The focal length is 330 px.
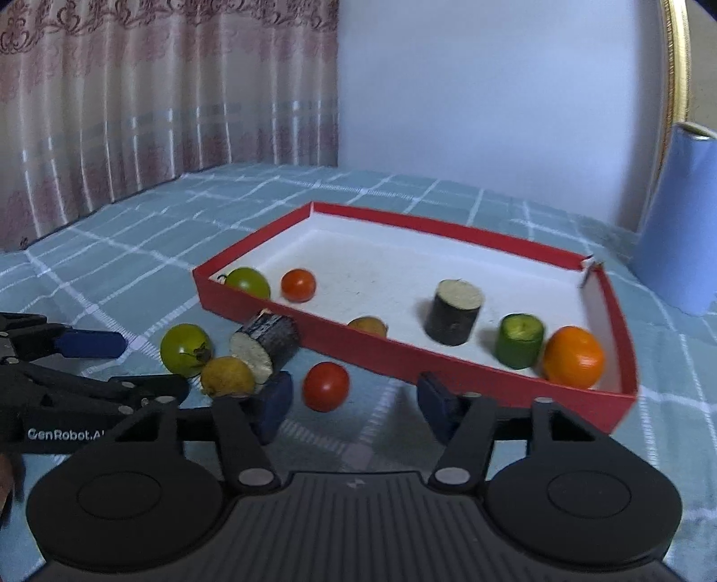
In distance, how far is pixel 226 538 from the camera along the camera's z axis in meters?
0.039

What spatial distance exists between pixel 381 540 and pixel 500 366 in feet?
0.614

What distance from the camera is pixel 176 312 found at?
24.8 cm

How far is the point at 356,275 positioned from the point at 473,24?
3.475 ft

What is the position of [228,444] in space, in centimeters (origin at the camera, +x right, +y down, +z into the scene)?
(-2.8, 3.3, 6.6)

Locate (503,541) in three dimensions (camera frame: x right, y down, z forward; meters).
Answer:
(0.023, 0.038, 0.037)

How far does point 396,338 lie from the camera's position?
0.750 ft

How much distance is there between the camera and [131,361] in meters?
0.195

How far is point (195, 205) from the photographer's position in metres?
0.486

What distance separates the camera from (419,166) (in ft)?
3.796

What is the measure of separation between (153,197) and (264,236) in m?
0.424

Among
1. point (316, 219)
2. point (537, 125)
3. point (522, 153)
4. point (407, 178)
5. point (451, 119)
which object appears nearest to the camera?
point (316, 219)

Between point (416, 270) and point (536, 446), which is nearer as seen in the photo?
point (536, 446)

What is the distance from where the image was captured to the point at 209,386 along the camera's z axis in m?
0.165

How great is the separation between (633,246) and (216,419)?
0.635 metres

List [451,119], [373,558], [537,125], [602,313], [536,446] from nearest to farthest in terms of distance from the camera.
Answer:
[373,558] < [536,446] < [602,313] < [537,125] < [451,119]

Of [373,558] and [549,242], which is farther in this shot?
[549,242]

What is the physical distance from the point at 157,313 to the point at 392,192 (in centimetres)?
42.3

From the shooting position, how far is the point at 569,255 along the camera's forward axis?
0.282 m

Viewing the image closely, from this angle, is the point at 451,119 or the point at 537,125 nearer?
the point at 537,125

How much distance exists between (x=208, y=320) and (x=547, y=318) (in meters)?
0.273

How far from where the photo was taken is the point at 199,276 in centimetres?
23.2

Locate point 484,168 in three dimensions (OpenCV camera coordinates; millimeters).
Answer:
(435, -427, 1002)
